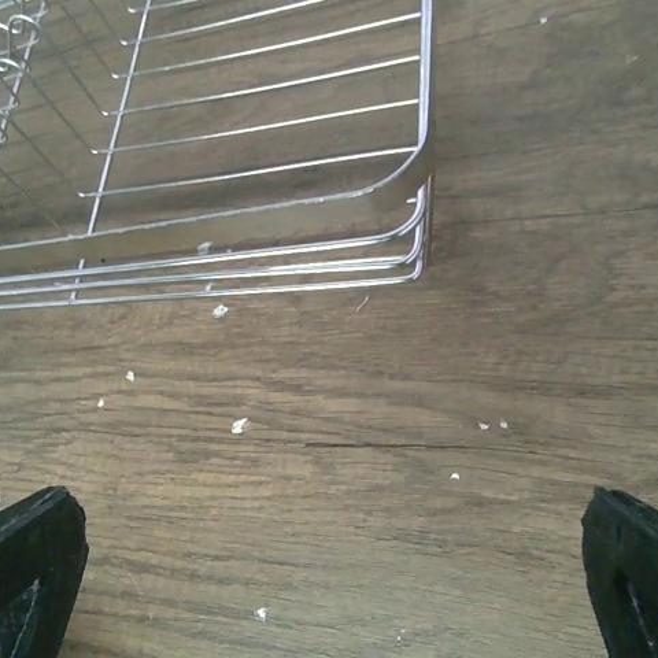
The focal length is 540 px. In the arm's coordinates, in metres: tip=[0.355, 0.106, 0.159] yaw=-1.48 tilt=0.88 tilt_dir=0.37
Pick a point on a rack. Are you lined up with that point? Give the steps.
Rack: pixel (95, 151)
Where the gripper would land if it went straight down: (443, 539)
Error right in the picture ≈ -0.222 m
Error up in the picture ≈ 0.255 m
Picture right, in the arm's axes = (cos(yaw), sin(yaw)) = (cos(-1.48), sin(-1.48)) = (0.091, -0.996)
Picture up, in the arm's axes = (-sin(yaw), cos(yaw)) = (0.996, 0.091)
Move = error right × picture right + error up × picture up = -0.222 × (0.091, -0.996) + 0.255 × (0.996, 0.091) = (0.234, 0.244) m
Goal = tip + move = (0.355, 0.106) + (0.234, 0.244) = (0.589, 0.350) m
Distance to move = √(0.234² + 0.244²) = 0.338 m
Lined up (within 0.02 m)? 0.338 ≥ 0.02, so no
